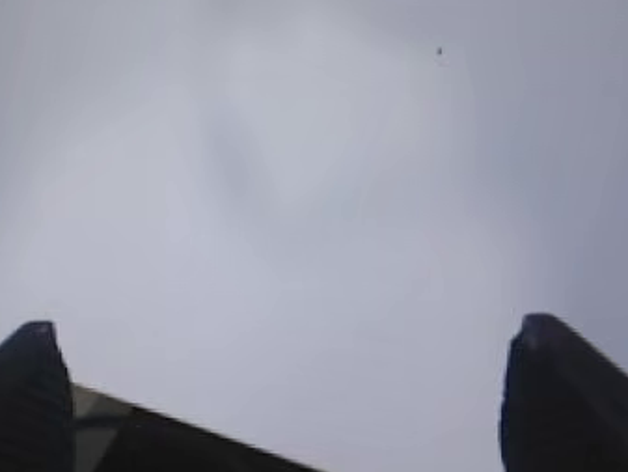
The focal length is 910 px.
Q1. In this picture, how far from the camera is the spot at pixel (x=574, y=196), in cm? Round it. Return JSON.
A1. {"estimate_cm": 27}

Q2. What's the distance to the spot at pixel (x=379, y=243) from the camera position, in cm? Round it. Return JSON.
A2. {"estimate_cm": 29}

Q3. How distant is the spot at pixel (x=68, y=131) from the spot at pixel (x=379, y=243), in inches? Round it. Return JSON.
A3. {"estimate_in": 5}

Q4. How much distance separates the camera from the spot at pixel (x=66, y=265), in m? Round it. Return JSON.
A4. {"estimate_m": 0.32}

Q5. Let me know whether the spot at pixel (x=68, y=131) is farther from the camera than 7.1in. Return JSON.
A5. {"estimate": true}

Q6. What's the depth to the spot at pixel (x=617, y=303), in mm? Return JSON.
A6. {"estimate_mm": 268}

